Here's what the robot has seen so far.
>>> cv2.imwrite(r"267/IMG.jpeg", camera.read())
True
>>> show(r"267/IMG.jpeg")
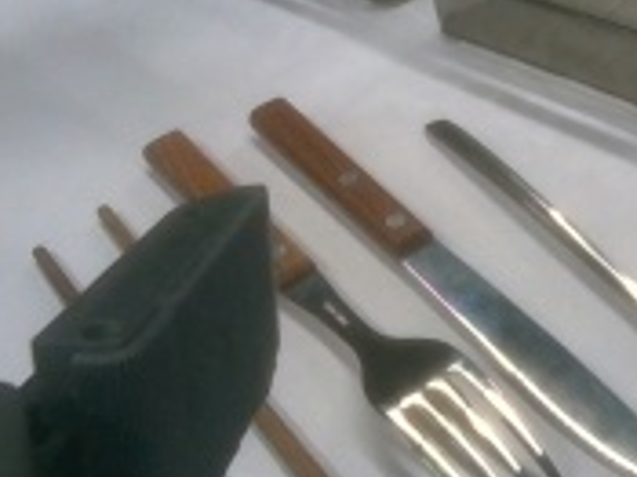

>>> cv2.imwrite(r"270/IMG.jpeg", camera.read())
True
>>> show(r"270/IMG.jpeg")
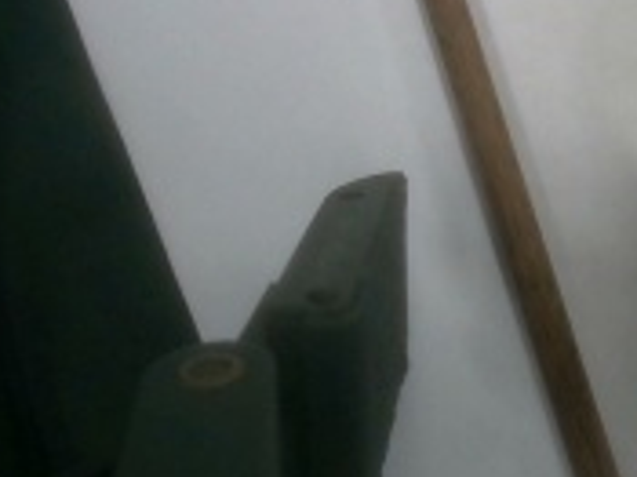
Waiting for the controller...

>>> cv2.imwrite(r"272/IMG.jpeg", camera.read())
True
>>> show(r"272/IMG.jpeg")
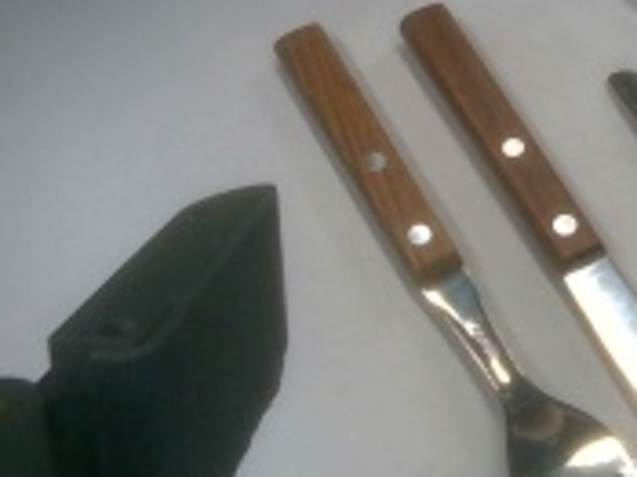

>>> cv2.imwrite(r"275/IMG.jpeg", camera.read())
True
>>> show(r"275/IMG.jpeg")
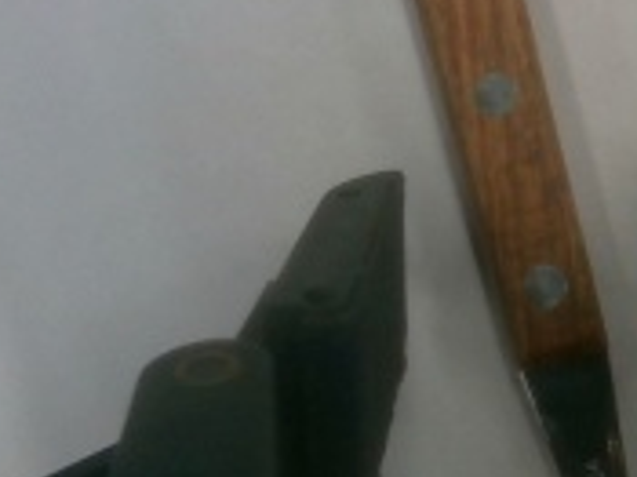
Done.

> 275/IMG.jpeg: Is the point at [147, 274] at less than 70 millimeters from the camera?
No.
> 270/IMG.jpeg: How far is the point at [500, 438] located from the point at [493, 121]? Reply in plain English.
50 millimeters
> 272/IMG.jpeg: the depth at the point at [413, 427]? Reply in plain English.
Around 186 millimeters.
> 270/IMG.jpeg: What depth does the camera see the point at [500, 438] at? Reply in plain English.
Around 123 millimeters.
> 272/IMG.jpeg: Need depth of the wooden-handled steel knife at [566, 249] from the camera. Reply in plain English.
Somewhere near 187 millimeters.
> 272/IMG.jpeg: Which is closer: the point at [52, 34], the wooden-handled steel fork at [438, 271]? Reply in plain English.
The closer one is the wooden-handled steel fork at [438, 271].
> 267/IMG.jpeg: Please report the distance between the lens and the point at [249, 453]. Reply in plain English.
I'd estimate 208 millimeters.
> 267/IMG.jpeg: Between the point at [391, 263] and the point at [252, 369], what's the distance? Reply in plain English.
I get 151 millimeters.
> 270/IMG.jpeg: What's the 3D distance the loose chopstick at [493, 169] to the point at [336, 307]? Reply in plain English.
About 54 millimeters, straight-line.
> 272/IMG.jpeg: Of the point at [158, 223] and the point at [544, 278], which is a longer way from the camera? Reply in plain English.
The more distant is the point at [158, 223].
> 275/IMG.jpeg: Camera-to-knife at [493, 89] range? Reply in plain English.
It's roughly 104 millimeters from the lens.
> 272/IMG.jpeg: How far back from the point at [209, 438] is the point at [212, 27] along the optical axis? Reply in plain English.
My estimate is 189 millimeters.
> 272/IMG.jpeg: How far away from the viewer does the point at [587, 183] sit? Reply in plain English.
204 millimeters or so.
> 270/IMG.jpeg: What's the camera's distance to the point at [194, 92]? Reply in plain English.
Estimated at 131 millimeters.
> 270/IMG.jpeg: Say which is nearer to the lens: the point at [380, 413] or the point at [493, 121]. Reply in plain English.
The point at [380, 413] is nearer.
